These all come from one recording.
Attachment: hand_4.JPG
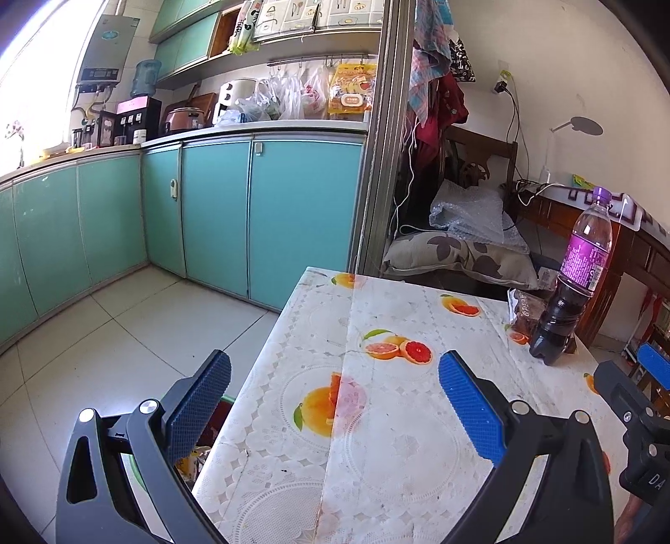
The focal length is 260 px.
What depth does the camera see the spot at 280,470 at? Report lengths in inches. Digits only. 5.4
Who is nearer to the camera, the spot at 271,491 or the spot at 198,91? spot at 271,491
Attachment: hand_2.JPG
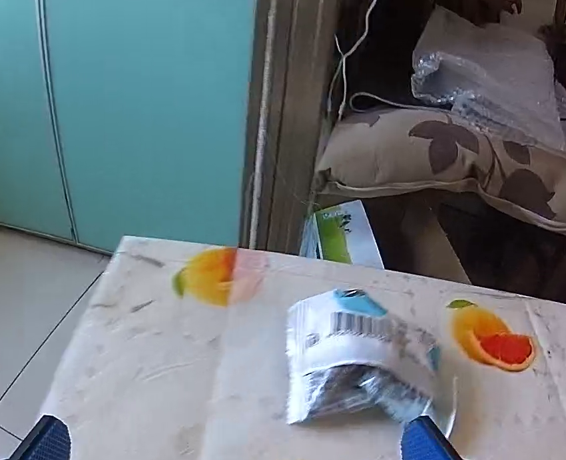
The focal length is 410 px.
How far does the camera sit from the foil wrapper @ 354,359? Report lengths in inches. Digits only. 6.9
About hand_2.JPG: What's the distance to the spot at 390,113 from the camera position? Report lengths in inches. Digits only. 22.9
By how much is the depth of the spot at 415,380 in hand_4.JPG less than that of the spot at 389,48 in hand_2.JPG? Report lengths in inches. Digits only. 19.5
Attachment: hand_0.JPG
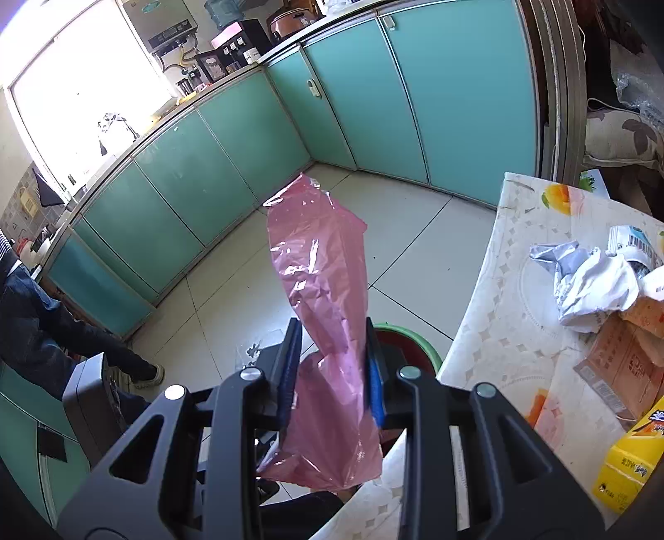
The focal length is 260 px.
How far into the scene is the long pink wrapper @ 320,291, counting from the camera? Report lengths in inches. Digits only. 4.0
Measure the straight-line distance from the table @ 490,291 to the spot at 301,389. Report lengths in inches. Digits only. 6.1
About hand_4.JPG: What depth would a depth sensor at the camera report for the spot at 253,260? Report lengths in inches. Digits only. 38.8
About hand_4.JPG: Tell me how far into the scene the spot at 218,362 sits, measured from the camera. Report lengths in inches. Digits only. 3.7
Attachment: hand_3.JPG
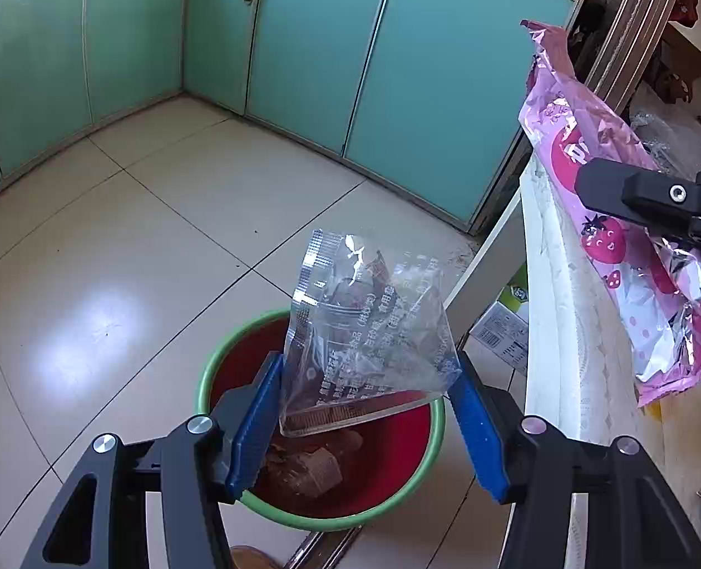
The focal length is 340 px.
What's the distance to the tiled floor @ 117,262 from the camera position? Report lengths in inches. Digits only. 24.8
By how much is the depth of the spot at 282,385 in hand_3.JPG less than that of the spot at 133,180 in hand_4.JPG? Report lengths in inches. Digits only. 36.0
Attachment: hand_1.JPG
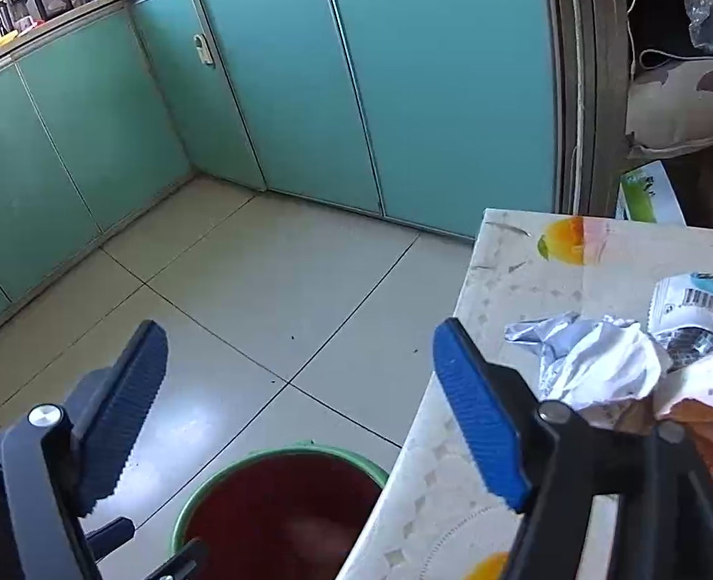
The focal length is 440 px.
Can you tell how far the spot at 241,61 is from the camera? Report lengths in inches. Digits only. 37.5
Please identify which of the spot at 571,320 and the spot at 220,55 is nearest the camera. spot at 571,320
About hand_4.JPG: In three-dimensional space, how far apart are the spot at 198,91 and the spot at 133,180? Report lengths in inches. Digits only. 34.3
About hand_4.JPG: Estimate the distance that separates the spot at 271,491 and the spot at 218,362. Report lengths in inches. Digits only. 4.1
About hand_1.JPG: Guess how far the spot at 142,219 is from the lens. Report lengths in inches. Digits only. 54.3
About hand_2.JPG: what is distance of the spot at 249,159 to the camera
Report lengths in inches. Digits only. 16.1
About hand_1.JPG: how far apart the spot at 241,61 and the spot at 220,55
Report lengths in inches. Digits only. 3.1
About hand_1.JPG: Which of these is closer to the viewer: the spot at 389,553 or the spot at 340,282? spot at 389,553
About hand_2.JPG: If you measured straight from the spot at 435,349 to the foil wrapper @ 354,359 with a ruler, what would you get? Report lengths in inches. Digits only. 2.1
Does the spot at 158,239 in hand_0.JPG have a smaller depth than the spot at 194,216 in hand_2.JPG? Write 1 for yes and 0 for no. 0
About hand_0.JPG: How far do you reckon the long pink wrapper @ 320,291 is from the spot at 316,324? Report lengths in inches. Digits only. 0.6
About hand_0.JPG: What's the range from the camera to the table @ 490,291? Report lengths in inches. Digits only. 6.6
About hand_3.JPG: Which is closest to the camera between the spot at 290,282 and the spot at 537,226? spot at 537,226
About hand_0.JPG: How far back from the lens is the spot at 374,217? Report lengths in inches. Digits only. 38.5
